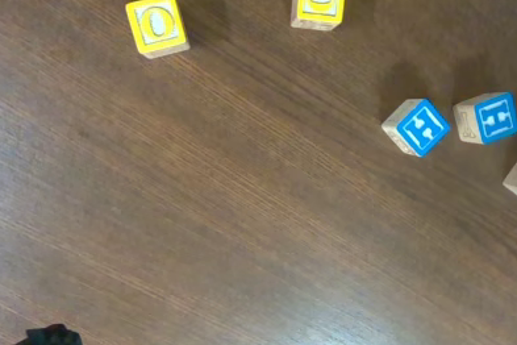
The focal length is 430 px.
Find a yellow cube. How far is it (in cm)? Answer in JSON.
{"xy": [155, 23], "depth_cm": 26.3}
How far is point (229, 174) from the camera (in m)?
0.318
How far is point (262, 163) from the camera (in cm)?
31.9
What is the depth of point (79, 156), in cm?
30.1
